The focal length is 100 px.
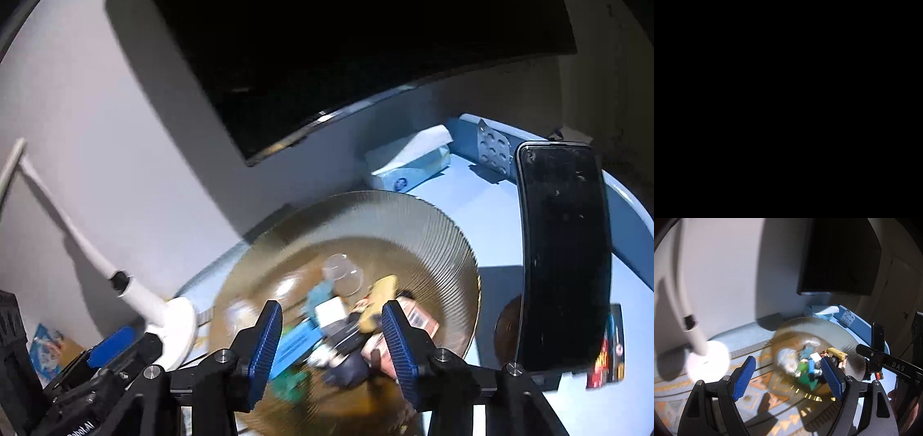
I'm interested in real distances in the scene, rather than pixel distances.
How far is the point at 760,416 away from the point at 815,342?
0.26m

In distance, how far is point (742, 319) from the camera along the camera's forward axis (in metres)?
0.34

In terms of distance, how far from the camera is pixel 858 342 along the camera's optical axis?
407mm

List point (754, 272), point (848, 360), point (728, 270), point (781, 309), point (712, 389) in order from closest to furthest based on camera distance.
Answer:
1. point (712, 389)
2. point (728, 270)
3. point (754, 272)
4. point (848, 360)
5. point (781, 309)

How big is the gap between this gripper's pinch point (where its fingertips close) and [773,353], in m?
0.11

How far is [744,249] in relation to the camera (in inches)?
7.78

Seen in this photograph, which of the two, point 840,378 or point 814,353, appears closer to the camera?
point 840,378

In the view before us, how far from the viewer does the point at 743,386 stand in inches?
2.94

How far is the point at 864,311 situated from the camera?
3.504 feet

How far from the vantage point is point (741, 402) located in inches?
7.03

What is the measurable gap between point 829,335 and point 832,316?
19.1cm

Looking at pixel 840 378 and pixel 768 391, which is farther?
pixel 768 391

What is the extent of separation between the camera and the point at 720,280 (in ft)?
0.71

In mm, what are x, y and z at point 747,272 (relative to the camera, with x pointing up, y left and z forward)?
(166, 114, 248)

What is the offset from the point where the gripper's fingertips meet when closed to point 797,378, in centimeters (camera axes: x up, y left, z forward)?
(-7.9, -2.5, 9.3)

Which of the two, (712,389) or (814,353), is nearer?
(712,389)

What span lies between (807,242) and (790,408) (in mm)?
398

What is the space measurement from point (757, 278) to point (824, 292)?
22.2 centimetres

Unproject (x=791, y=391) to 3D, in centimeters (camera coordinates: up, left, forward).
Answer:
(-15.2, -1.0, 22.2)

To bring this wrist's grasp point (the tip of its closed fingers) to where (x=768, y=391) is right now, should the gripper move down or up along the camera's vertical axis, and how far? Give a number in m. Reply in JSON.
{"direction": "down", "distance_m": 0.113}

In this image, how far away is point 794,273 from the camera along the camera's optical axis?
0.33 m

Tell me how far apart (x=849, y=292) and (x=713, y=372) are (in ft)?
2.05

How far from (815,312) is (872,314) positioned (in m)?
1.26

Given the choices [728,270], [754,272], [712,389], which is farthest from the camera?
[754,272]

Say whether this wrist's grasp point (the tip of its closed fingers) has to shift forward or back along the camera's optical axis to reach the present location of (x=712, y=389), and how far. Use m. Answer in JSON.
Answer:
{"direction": "back", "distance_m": 0.074}

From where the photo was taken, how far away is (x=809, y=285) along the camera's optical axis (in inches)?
10.55

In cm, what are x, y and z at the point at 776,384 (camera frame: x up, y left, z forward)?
(-13.5, 2.7, 23.3)
